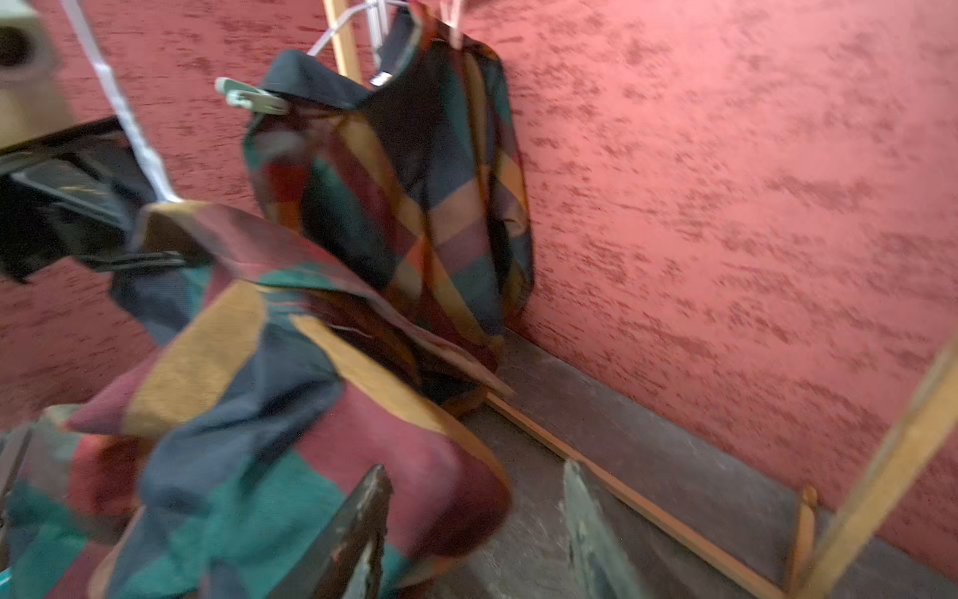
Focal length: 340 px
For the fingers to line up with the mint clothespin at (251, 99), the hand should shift 18.9 cm to the left.
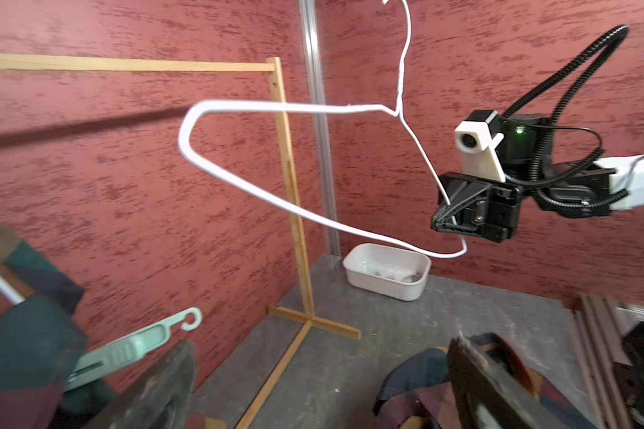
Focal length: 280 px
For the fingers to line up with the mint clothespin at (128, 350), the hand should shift 10.5 cm to the left.
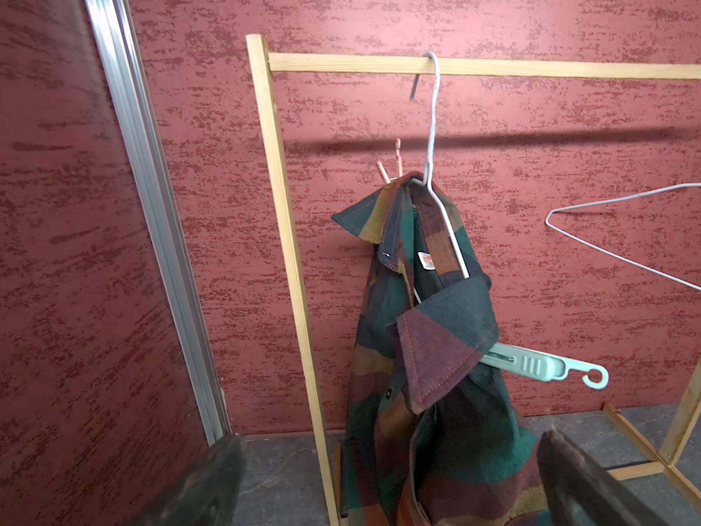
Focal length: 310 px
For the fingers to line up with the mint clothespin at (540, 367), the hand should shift 8.2 cm to the right.
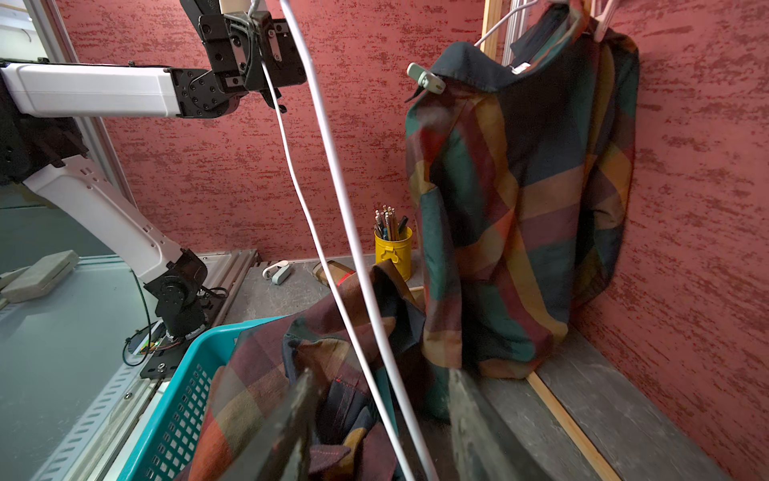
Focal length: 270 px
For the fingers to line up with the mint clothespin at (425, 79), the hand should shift 4.9 cm to the right.
